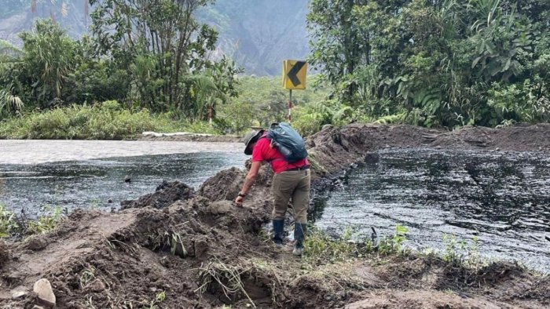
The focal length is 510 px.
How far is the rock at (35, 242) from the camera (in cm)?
427.0
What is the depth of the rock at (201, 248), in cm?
470.3
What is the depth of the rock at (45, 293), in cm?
335.5
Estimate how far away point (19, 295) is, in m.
3.367
